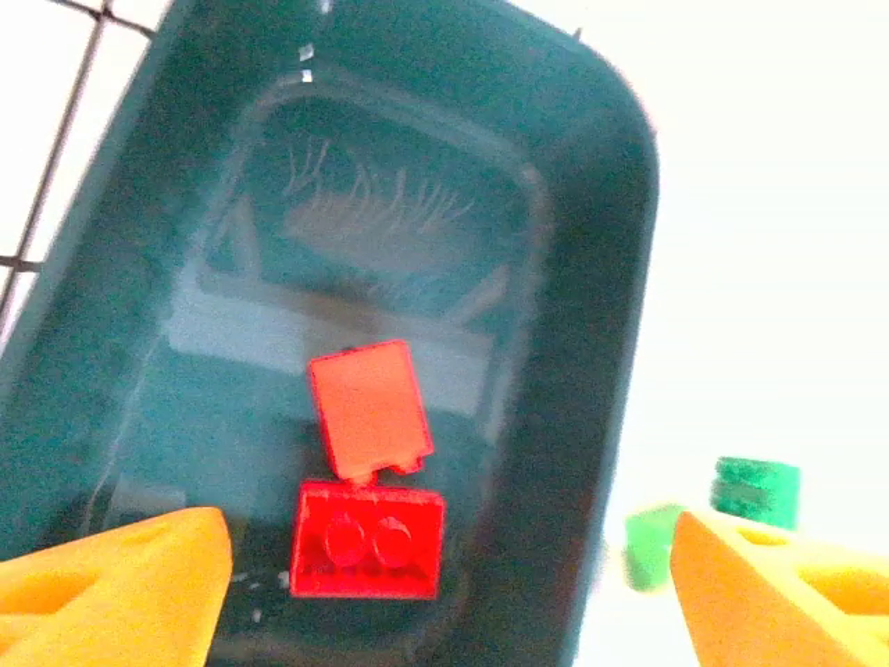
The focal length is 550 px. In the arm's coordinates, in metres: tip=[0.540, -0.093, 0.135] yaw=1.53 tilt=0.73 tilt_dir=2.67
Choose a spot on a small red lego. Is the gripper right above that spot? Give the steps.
Small red lego: at (366, 542)
Where the gripper would land: (346, 490)
Gap right in the picture ≈ 0.007 m
Gap up in the picture ≈ -0.017 m
Picture right, in the arm's axes = (cos(yaw), sin(yaw)) = (cos(1.53), sin(1.53)) = (0.041, 0.999)
Picture up, in the arm's axes = (-sin(yaw), cos(yaw)) = (-0.999, 0.041)
Move = gap right · picture right + gap up · picture up = 0.007 · (0.041, 0.999) + (-0.017) · (-0.999, 0.041) = (0.017, 0.006) m
New position = tip + move = (0.540, -0.093) + (0.017, 0.006) = (0.557, -0.087) m
Length of the move = √(0.017² + 0.006²) = 0.018 m
Lined up (within 0.02 m)? 0.018 < 0.02, so yes
